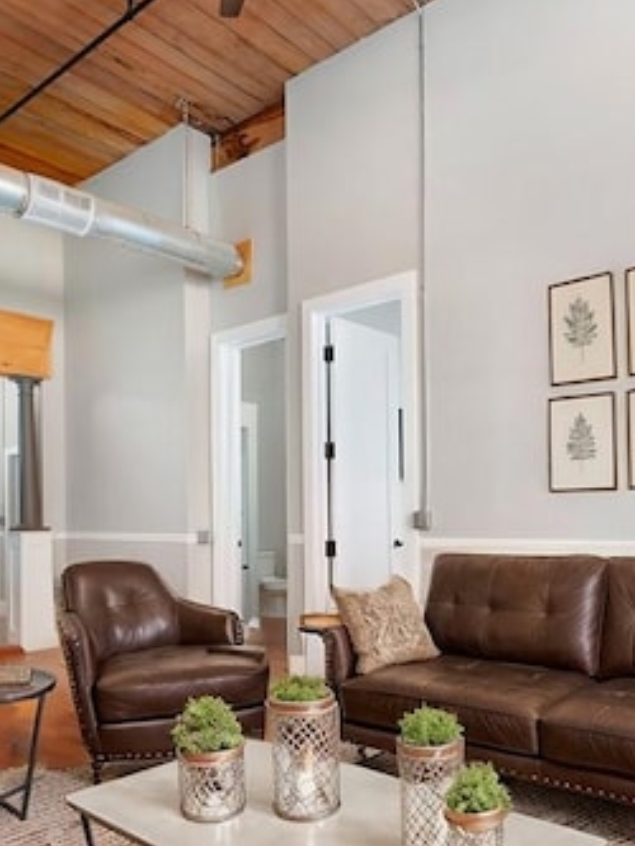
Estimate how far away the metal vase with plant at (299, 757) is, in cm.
185.4
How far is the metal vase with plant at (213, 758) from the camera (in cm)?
186.4
